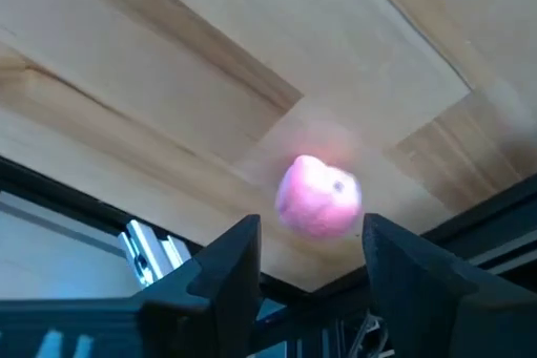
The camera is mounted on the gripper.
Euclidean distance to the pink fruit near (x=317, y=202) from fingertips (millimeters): 14
